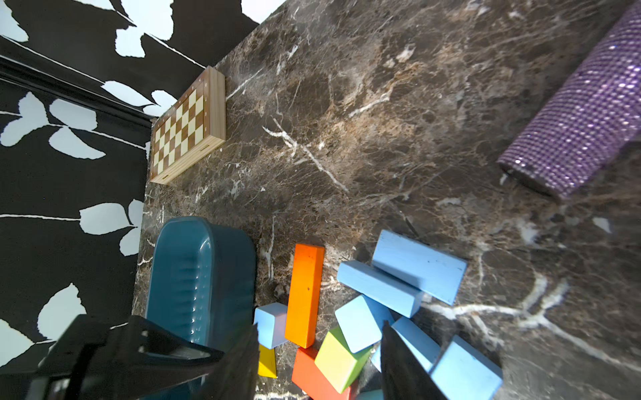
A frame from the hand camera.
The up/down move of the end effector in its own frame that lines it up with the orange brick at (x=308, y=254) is 5.3 centimeters down.
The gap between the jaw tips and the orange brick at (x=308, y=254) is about 12.8 centimeters.
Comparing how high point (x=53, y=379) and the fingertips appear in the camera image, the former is lower.
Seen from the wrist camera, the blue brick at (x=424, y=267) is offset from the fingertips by 7.5 centimeters right.
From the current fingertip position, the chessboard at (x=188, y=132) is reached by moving 22.9 centimeters left, 2.0 centimeters up and 33.9 centimeters forward.
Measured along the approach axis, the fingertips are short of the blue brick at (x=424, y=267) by 6.3 centimeters.
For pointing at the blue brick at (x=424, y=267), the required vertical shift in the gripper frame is down.
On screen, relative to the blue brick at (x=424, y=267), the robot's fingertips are lower.
